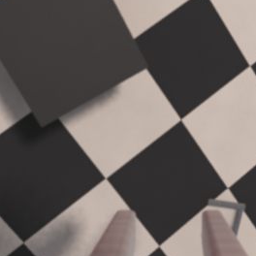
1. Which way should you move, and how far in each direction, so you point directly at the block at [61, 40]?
left 3.7 centimeters, then up 5.0 centimeters
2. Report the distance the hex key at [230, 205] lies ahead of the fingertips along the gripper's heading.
8.5 centimeters
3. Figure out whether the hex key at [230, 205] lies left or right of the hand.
right
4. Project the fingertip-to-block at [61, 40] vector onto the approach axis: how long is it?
3.4 centimeters
